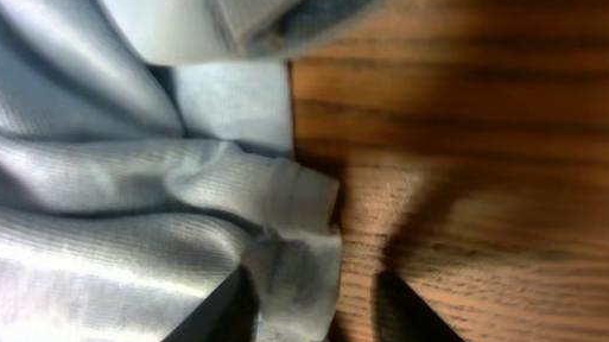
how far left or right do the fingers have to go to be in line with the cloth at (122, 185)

left: 0.044 m

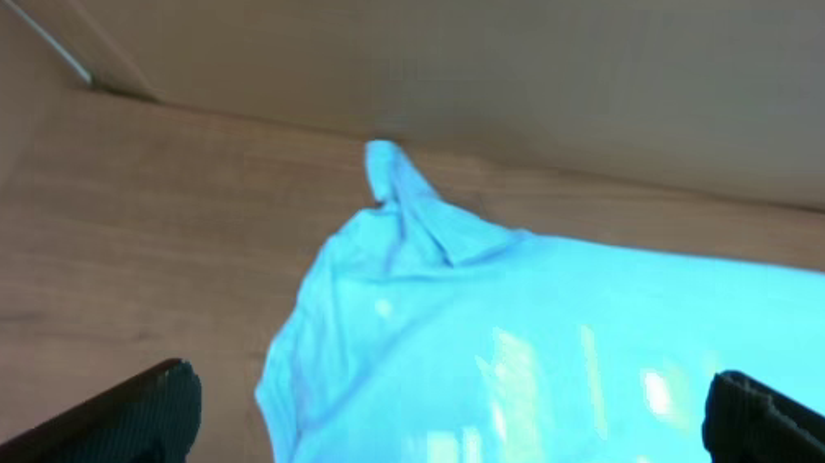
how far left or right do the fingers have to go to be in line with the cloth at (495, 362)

right: 0.038 m

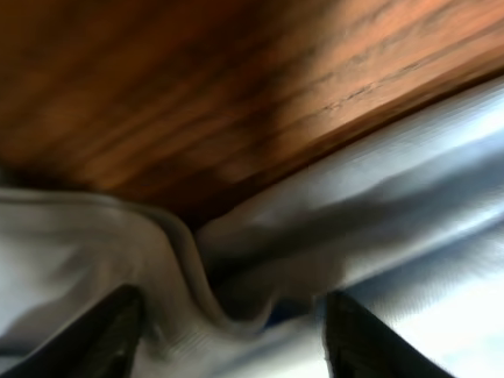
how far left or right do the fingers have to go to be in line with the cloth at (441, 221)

right: 0.045 m

